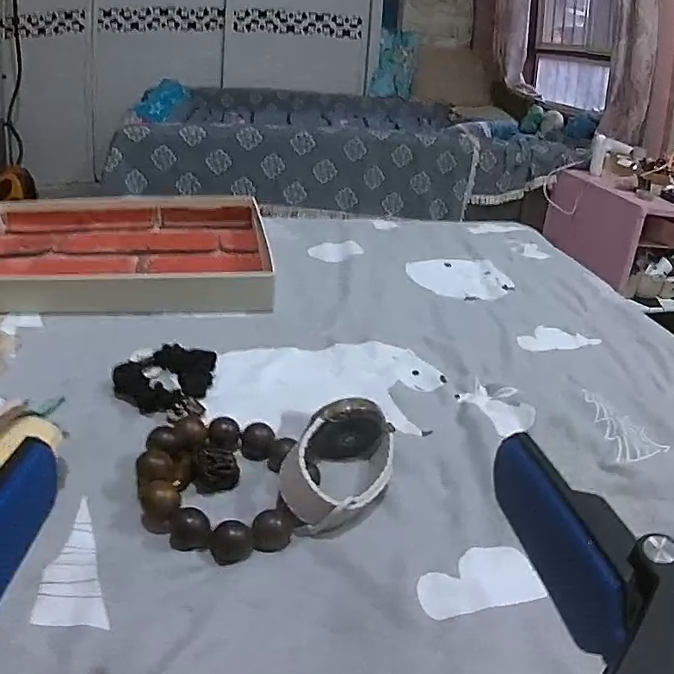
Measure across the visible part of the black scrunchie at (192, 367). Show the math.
True size ≈ 6.9 cm
Edge pixels: (118, 397), (215, 358)
Size in the image = sqrt((215 - 118)^2 + (397 - 358)^2) = 105 px
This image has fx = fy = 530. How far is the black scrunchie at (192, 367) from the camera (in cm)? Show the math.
Distance from the camera = focal length * true size / size in the image = 530 * 6.9 / 105 = 34.8 cm
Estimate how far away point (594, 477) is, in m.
0.256
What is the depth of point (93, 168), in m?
3.624
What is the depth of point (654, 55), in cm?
188.5
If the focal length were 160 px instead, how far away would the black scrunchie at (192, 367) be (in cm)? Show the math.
Distance from the camera = focal length * true size / size in the image = 160 * 6.9 / 105 = 10.5 cm
